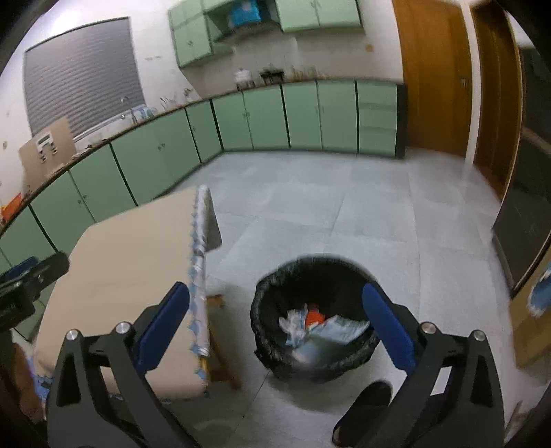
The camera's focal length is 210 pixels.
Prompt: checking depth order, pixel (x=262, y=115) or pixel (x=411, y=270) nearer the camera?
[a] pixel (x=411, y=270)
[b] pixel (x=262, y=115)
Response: a

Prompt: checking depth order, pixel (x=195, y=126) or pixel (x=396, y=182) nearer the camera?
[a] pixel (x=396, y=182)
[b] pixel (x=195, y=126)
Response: a

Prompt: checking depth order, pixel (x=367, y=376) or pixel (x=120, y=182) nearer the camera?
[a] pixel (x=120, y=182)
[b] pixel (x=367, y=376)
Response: b

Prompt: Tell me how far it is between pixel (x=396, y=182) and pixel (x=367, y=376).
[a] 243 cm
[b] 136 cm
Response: b

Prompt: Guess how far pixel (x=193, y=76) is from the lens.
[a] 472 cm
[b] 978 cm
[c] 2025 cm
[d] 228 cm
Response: d

